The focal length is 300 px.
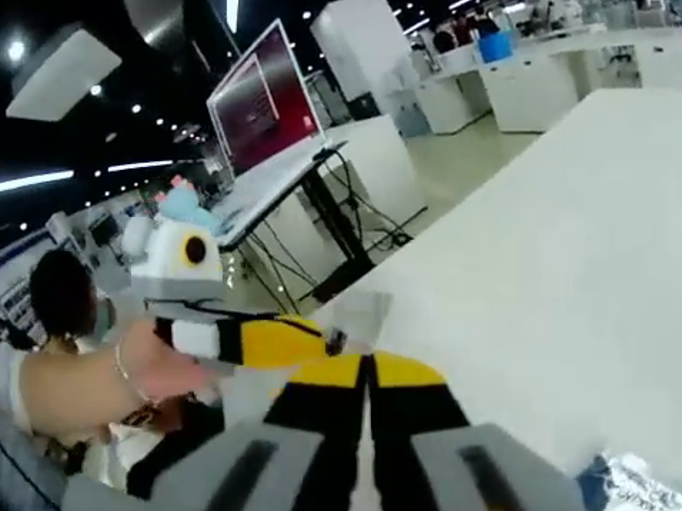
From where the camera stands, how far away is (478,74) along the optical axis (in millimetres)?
2897

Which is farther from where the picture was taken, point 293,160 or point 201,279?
point 293,160

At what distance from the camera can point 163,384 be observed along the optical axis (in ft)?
0.66

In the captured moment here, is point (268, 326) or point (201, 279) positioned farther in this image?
point (201, 279)

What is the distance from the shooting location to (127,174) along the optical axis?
14.867ft

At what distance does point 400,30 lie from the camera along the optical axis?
357.9 cm

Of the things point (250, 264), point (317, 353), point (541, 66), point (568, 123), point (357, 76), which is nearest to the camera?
point (317, 353)

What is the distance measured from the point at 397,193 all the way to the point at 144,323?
2.00m

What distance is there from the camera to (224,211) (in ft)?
1.58

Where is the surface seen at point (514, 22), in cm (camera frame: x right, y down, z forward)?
(294.2, -394.4, 329.2)

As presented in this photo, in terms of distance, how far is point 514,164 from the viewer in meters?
0.49

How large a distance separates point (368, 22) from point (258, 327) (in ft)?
15.79

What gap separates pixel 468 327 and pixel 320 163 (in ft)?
1.12

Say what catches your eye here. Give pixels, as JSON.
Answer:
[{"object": "white table", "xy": [634, 257]}]

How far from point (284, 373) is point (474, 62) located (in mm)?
3351

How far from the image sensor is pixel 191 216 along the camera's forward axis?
481 mm

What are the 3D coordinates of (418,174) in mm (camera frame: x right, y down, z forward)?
(753, -777, 2757)

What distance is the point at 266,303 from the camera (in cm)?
230.9
